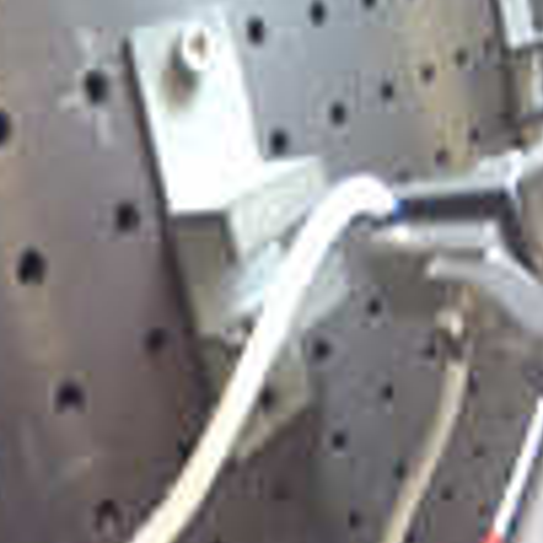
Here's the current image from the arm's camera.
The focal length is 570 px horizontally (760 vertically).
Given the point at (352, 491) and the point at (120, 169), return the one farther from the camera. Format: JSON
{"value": "point at (352, 491)"}
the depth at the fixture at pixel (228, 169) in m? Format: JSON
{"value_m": 0.143}
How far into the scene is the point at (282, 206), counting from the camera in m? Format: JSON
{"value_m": 0.123}
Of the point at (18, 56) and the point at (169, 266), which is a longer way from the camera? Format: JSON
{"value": "point at (169, 266)"}
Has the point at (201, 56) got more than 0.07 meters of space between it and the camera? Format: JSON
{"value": true}
